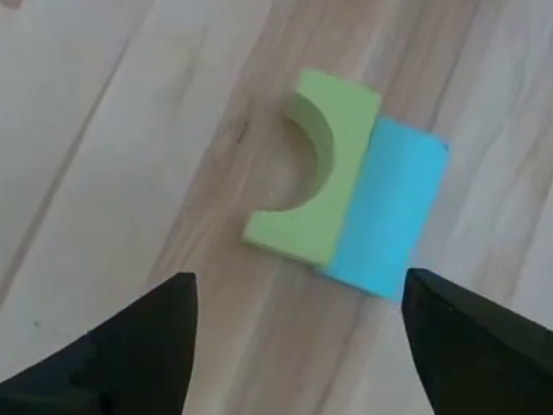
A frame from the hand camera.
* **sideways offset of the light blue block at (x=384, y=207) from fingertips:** 35 mm right
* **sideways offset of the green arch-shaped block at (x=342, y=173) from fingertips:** 18 mm right
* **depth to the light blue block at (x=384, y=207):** 172 mm
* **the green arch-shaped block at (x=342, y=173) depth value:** 158 mm
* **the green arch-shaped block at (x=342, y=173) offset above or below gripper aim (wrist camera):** 11 mm up
